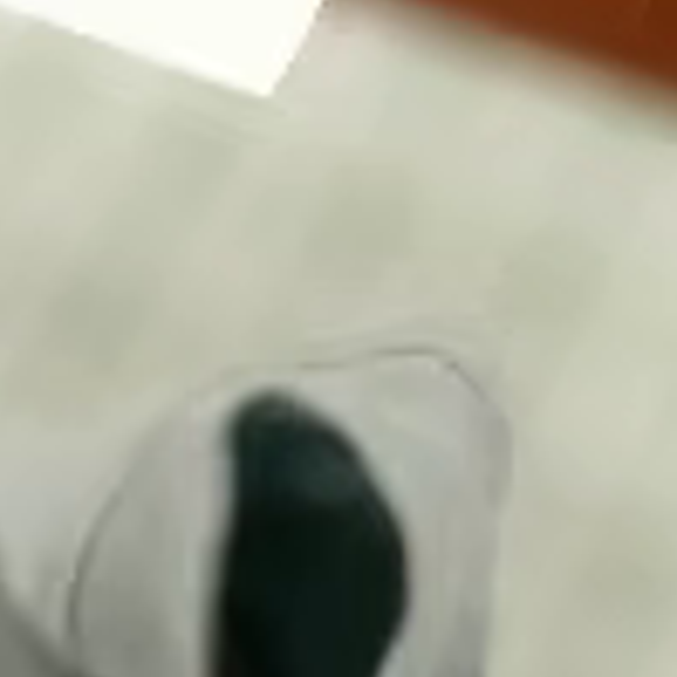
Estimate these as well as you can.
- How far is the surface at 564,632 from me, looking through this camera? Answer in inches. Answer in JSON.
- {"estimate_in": 20.3}
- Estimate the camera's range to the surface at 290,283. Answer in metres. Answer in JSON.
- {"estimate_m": 0.565}
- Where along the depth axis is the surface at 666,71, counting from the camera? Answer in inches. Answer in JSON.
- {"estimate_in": 23.5}
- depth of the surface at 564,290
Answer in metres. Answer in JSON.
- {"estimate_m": 0.557}
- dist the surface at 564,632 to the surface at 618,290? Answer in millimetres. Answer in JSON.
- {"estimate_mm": 122}
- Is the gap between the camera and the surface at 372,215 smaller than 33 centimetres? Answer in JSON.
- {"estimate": false}
